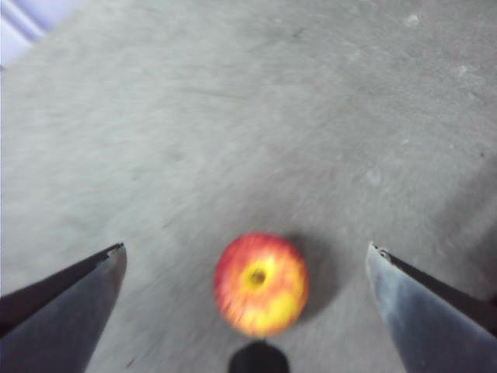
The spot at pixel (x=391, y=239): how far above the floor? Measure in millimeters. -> 0 millimetres
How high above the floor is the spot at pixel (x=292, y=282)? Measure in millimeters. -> 58 millimetres
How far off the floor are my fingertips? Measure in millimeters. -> 170 millimetres
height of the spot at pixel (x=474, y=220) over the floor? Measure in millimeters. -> 0 millimetres
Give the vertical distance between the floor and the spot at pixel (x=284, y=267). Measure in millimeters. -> 60 millimetres
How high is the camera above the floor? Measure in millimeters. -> 298 millimetres
